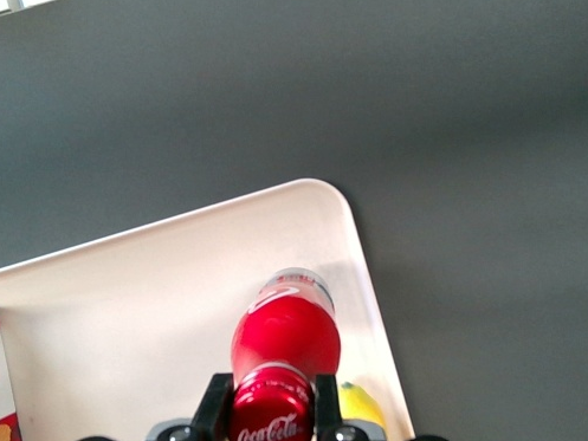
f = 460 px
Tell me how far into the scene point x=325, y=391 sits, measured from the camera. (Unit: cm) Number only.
13.0
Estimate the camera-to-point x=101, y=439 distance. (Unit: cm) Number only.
10.7
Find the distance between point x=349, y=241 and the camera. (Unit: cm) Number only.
35.9
